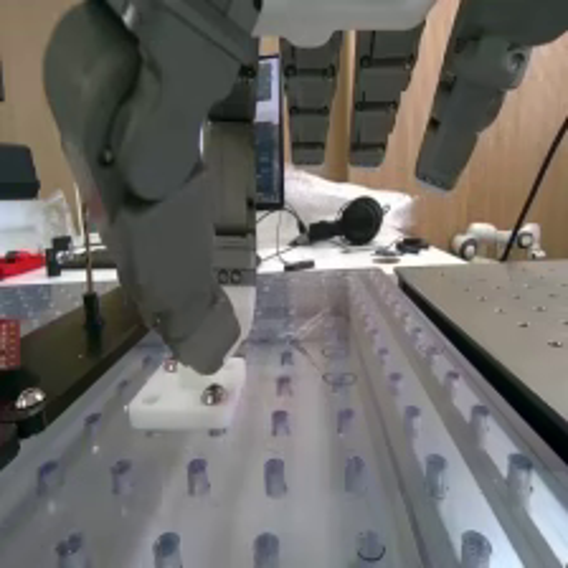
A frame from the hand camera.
> i need the depth for pixel column 262, row 379
Roughly 161 millimeters.
> Give the depth of pixel column 335, row 221 relative to the camera.
Its depth is about 1039 millimeters.
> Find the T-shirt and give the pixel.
This photo doesn't show any T-shirt.
> Does the wall panelling @ column 500, row 163 fall at a range of less than 5200 millimeters from the camera?
yep
> Locate a smooth white plastic bracket with one point.
column 173, row 404
